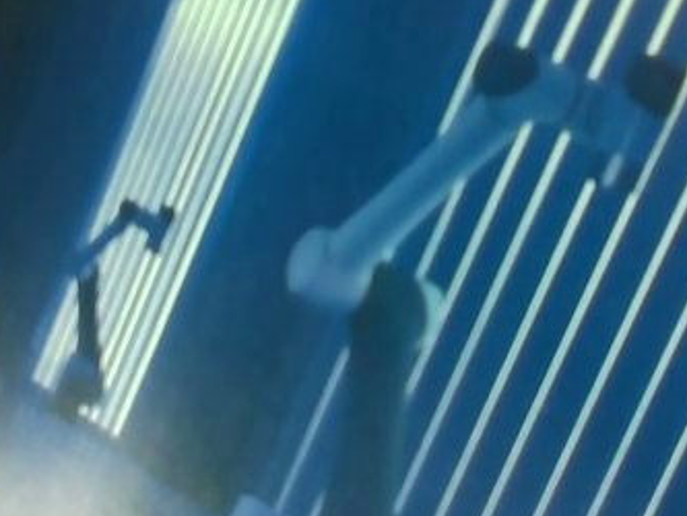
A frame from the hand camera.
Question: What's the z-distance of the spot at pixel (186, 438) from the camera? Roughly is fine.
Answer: 15 cm.

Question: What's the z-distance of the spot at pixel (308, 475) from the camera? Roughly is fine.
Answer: 15 cm.

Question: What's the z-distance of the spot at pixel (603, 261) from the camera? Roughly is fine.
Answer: 13 cm.

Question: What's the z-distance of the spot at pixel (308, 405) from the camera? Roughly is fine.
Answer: 15 cm.

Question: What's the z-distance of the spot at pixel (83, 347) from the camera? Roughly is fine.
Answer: 16 cm.

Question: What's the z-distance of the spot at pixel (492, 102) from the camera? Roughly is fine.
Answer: 14 cm.

